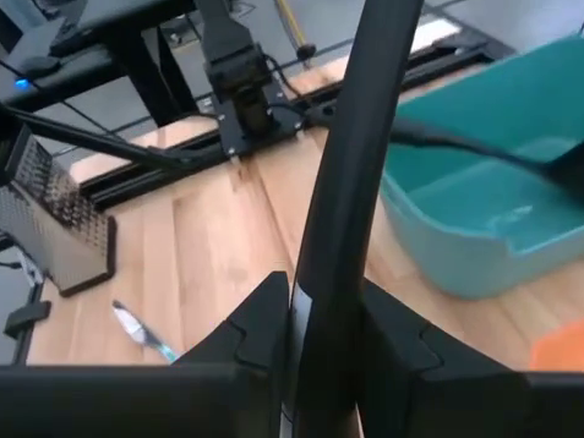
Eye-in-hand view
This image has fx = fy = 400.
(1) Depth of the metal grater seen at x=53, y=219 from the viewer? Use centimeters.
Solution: 44.5cm
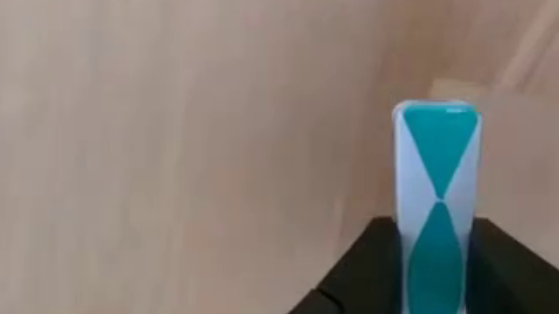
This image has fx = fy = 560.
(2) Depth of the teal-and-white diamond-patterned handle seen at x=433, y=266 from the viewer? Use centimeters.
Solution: 9.5cm
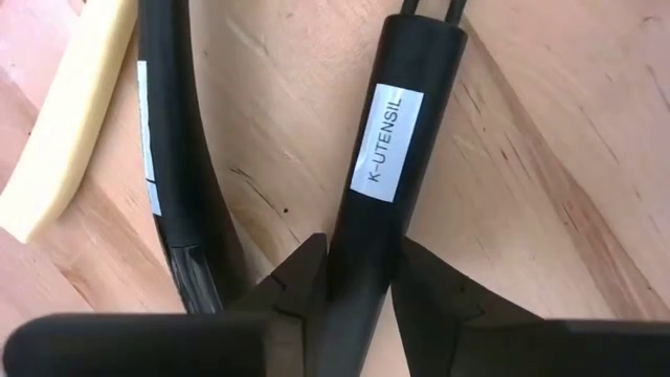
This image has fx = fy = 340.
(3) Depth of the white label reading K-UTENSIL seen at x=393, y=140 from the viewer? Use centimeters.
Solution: 8.1cm
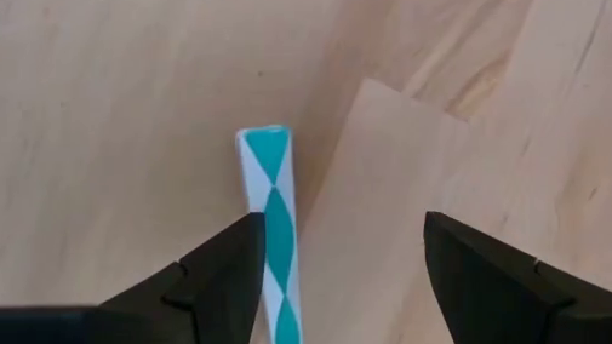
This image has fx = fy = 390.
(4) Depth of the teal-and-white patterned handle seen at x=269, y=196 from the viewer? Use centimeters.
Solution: 11.8cm
